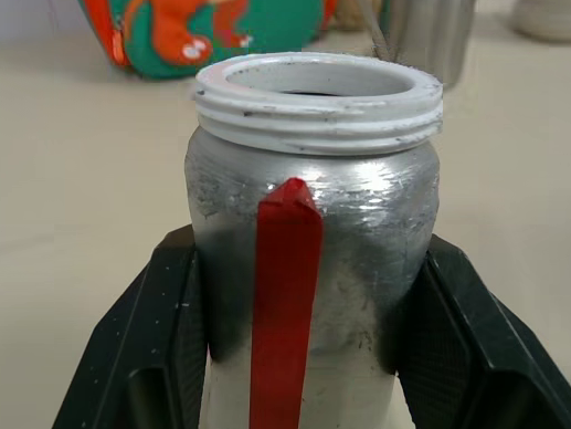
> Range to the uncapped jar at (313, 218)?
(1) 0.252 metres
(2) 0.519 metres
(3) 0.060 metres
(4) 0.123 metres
(3) 0.060 metres
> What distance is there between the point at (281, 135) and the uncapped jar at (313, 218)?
0.013 metres
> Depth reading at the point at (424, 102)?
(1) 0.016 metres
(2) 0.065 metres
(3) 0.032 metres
(2) 0.065 metres
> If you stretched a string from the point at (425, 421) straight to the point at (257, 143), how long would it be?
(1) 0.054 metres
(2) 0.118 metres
(1) 0.054 metres
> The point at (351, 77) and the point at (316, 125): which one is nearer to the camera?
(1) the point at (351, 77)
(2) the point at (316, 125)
(2) the point at (316, 125)
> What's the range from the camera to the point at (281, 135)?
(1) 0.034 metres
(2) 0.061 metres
(2) 0.061 metres
